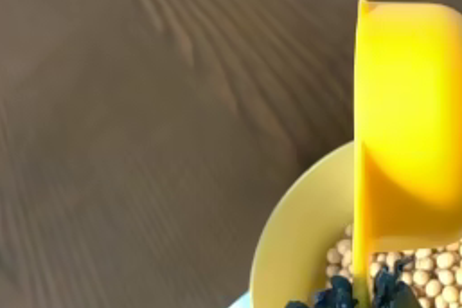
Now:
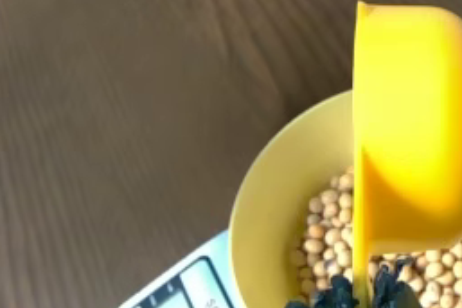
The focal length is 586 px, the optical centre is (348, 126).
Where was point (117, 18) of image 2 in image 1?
[133, 91]
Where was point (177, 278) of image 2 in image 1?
out of view
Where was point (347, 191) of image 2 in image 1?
hidden
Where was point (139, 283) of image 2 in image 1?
out of view
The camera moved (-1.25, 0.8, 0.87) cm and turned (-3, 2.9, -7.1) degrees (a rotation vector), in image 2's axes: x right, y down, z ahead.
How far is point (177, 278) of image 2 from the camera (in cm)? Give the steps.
Match in image 1: out of view, so can't triangulate
Depth by eye ≈ 28.7 cm
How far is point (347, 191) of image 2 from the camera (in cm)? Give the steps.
Match in image 1: hidden, so can't triangulate
Depth by eye ≈ 25.9 cm
